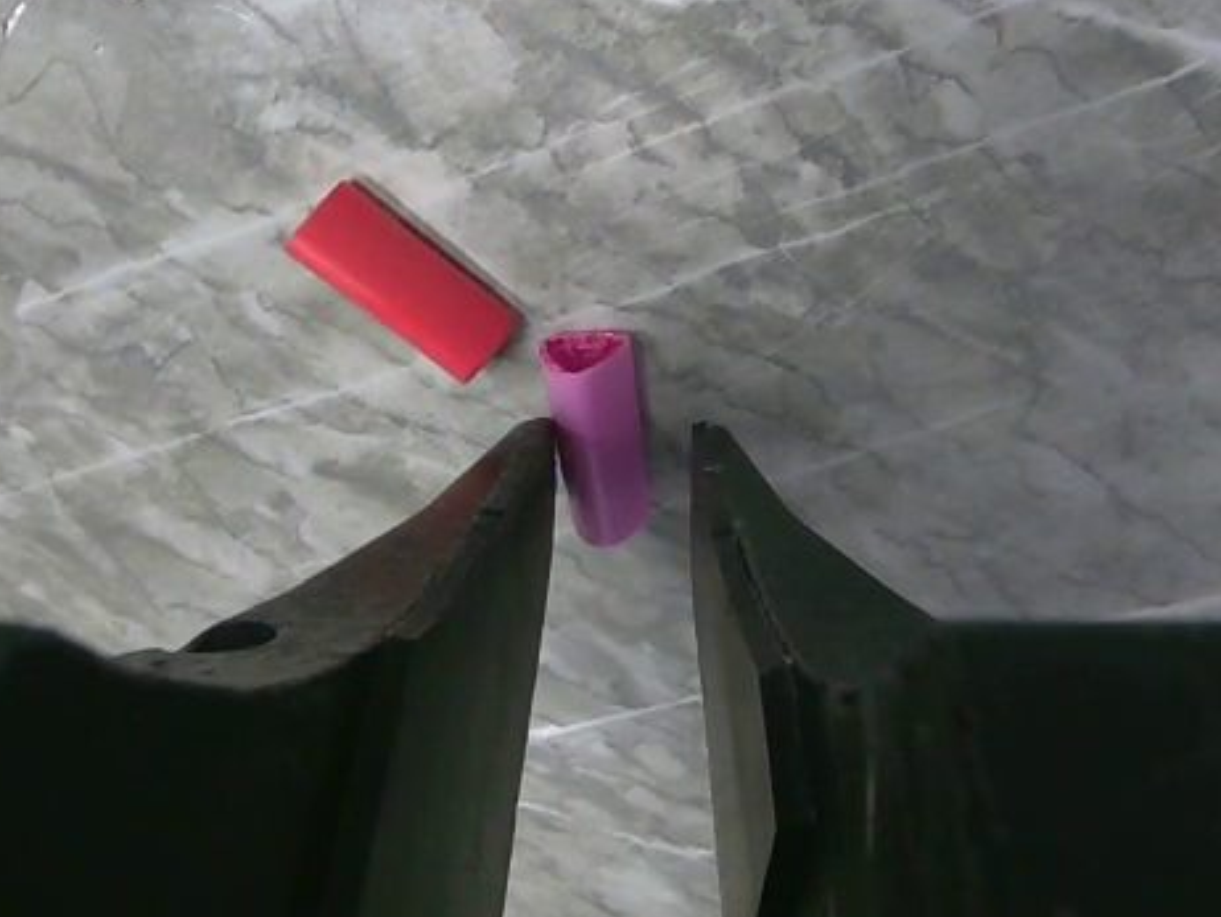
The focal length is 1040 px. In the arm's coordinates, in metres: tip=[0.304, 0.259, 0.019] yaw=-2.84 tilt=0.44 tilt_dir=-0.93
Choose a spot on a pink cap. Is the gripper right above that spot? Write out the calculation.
Pink cap: pixel (585, 363)
Going straight down, the gripper lands at: (616, 448)
Offset right in the image ≈ -0.004 m
Offset up in the image ≈ 0.014 m
Image right, in the arm's axes = (cos(yaw), sin(yaw)) = (cos(-2.84), sin(-2.84)) = (-0.955, -0.297)
Image up, in the arm's axes = (-sin(yaw), cos(yaw)) = (0.297, -0.955)
Move = offset right × image right + offset up × image up = -0.004 × (-0.955, -0.297) + 0.014 × (0.297, -0.955) = (0.008, -0.012) m
Target = tip + move = (0.304, 0.259) + (0.008, -0.012) = (0.312, 0.247) m
Length of the move = √(0.008² + (-0.012)²) = 0.014 m
Lined up (within 0.02 m)? 0.014 < 0.02, so yes
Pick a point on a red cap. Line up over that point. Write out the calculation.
Red cap: pixel (355, 244)
Going straight down, the gripper lands at: (616, 448)
Offset right in the image ≈ -0.034 m
Offset up in the image ≈ 0.030 m
Image right, in the arm's axes = (cos(yaw), sin(yaw)) = (cos(-2.84), sin(-2.84)) = (-0.955, -0.297)
Image up, in the arm's axes = (-sin(yaw), cos(yaw)) = (0.297, -0.955)
Move = offset right × image right + offset up × image up = -0.034 × (-0.955, -0.297) + 0.030 × (0.297, -0.955) = (0.041, -0.019) m
Target = tip + move = (0.304, 0.259) + (0.041, -0.019) = (0.345, 0.240) m
Length of the move = √(0.041² + (-0.019)²) = 0.045 m
Lined up before moving (within 0.02 m)? 0.045 ≥ 0.02, so no
